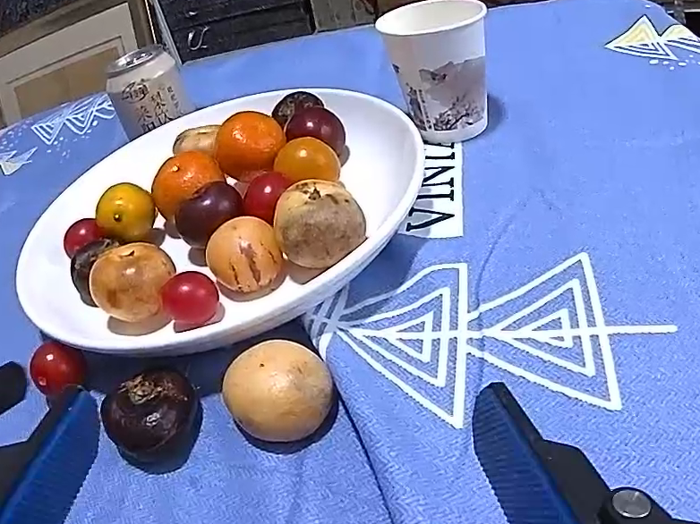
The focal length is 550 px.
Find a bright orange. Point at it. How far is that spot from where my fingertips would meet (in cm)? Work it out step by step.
Where the fingertips would meet: pixel (293, 395), depth ≈ 12.9 cm
Bright orange: pixel (183, 173), depth ≈ 32.1 cm
Ahead = object depth - fingertip depth = 32.1 - 12.9 = 19.2 cm
Right of the fingertips ≈ -6.4 cm
Down from the fingertips ≈ -7.9 cm
Total distance = √(ahead² + right² + down²) = √(19.2² + (-6.4)² + (-7.9)²) = 21.7 cm
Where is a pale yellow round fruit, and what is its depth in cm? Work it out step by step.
Pixel: (277, 391)
Edges: (235, 420), (323, 362)
Apparent size = √((323 - 235)² + (420 - 362)²) = 105 px
Real size ≈ 4.0 cm
Depth = focal length × real size / apparent size = 550 × 4.0 / 105 = 21.0 cm
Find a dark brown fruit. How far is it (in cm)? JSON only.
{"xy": [152, 407], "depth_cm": 21.2}
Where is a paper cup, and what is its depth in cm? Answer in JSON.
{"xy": [431, 39], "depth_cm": 30.3}
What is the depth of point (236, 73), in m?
0.549
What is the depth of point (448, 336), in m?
0.227
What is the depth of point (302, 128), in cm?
34.0
